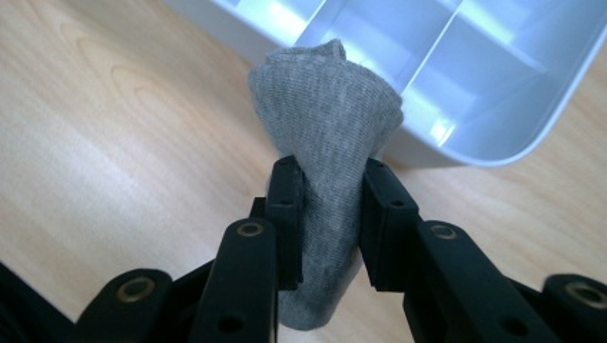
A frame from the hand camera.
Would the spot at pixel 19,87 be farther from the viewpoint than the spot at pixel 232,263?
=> yes
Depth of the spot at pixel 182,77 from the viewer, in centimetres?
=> ~21.1 cm
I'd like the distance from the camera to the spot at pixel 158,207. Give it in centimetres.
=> ~20.5 cm
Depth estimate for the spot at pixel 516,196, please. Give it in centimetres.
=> ~22.3 cm
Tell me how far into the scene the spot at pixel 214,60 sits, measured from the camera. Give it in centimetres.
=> ~21.3 cm
